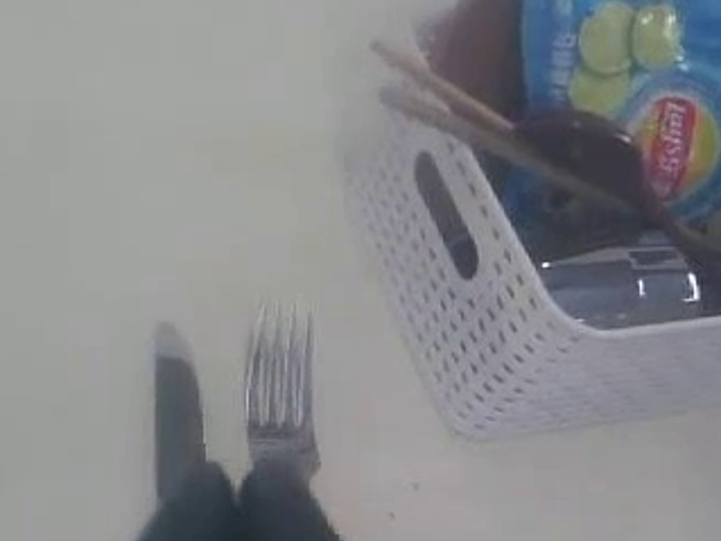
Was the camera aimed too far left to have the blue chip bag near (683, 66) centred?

Yes

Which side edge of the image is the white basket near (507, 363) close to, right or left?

Right

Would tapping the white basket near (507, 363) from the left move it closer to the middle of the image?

No

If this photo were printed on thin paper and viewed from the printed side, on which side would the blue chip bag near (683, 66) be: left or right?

Right

